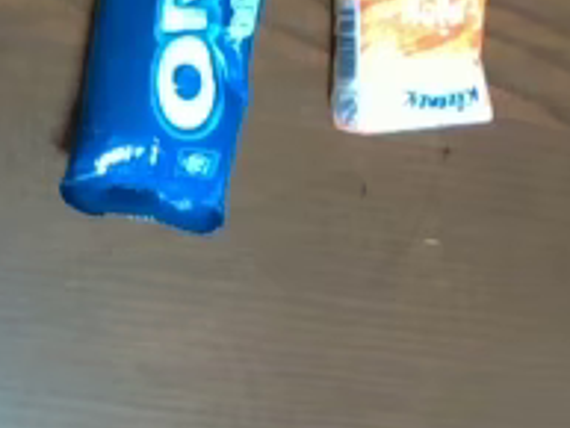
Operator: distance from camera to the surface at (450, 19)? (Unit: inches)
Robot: 13.6 inches from the camera.
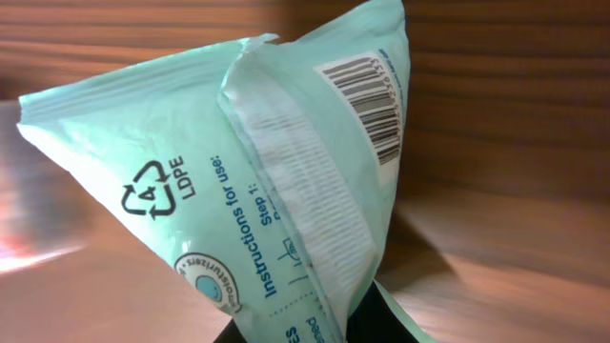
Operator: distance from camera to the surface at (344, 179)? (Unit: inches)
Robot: 2.8 inches from the camera.
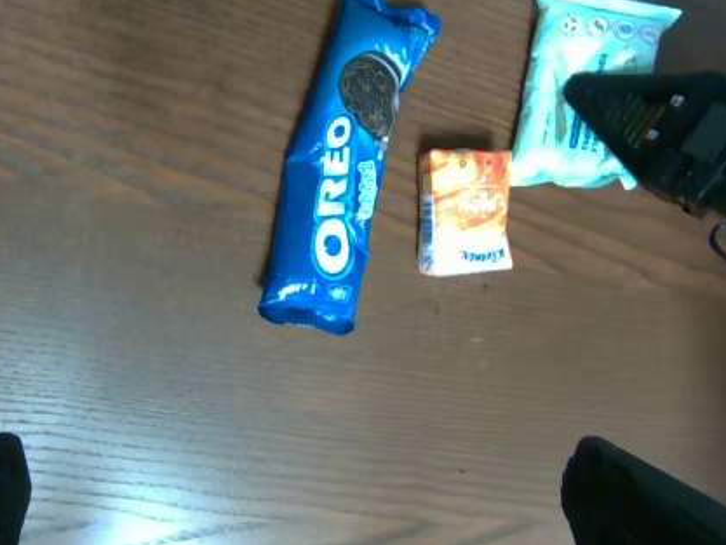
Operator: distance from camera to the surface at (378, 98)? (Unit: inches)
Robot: 12.2 inches from the camera.
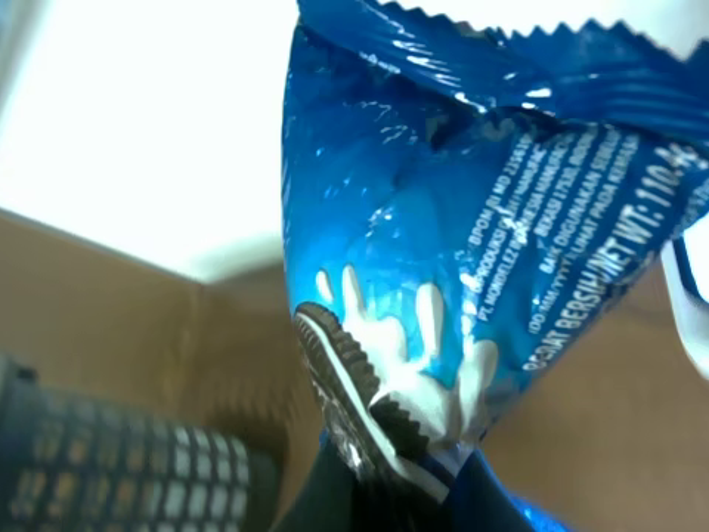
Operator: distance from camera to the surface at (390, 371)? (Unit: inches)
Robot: 2.4 inches from the camera.
